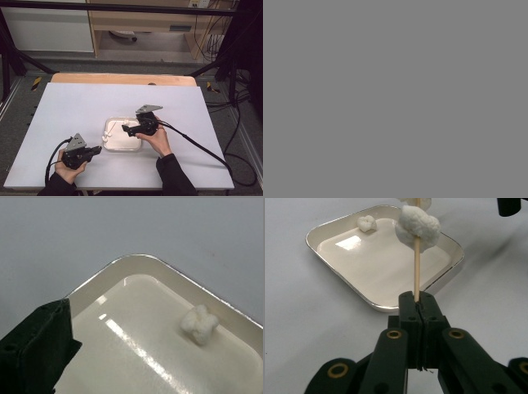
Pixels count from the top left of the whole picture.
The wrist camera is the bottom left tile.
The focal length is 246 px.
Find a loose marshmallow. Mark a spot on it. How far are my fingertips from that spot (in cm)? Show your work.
Where the fingertips would meet: at (165, 308), depth: about 11.2 cm
Loose marshmallow: at (199, 323), depth: about 16.0 cm
Ahead = object depth - fingertip depth = 16.0 - 11.2 = 4.8 cm
Right of the fingertips: about 2.6 cm
Down from the fingertips: about 1.2 cm
Straight-line distance = sqrt(ahead^2 + right^2 + down^2) = sqrt(4.8^2 + 2.6^2 + 1.2^2) = 5.6 cm
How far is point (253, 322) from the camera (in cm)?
15.2
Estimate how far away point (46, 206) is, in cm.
30.7
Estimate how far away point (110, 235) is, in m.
0.255
